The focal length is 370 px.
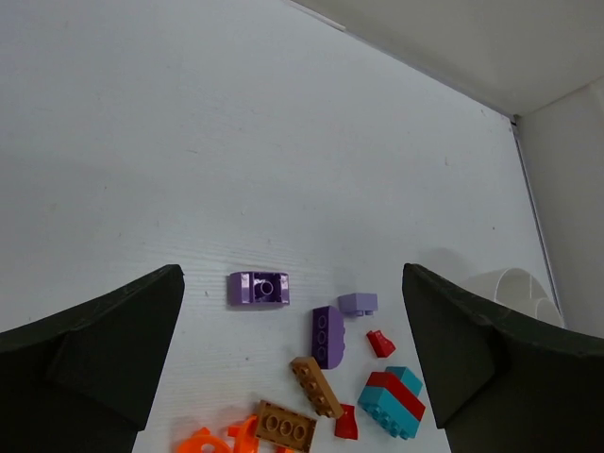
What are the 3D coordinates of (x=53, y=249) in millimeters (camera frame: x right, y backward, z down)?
(-201, -293, 14)

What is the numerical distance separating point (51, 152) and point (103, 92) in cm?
7.9

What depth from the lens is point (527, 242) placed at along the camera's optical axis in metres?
0.71

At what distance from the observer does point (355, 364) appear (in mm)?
417

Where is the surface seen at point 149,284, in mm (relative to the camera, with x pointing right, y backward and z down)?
(-51, -120, 17)

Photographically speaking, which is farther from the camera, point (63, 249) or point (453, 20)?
point (453, 20)

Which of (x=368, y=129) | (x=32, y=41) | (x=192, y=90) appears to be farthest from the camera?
(x=368, y=129)

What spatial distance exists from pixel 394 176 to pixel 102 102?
0.38m

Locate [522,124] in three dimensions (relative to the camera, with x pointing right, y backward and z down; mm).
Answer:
(524, -880, -259)

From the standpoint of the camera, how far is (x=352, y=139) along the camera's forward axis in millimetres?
519

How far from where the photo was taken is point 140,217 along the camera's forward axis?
0.34 m

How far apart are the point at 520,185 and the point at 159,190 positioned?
716 millimetres

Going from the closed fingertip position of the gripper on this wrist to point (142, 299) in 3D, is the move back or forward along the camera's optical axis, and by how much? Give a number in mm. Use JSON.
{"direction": "back", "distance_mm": 34}

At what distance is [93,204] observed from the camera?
1.043 feet

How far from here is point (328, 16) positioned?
22.74 inches

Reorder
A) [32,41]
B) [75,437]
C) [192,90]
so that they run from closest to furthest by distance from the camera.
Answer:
[75,437] → [32,41] → [192,90]

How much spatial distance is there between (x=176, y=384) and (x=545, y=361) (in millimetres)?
313

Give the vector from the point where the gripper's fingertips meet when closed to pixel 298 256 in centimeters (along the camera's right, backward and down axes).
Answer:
(-0.1, -26.7, 1.1)

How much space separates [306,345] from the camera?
0.39 metres

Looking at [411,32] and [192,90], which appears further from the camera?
[411,32]

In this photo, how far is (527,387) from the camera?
6.7cm

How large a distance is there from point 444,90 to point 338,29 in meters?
0.25

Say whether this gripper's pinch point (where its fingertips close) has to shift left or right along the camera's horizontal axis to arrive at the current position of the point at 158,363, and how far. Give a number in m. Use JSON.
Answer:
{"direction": "left", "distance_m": 0.045}

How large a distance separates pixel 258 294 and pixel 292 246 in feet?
0.26

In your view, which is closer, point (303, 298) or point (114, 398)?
point (114, 398)

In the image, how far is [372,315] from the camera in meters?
0.45

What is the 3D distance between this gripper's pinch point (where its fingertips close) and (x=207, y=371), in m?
0.23
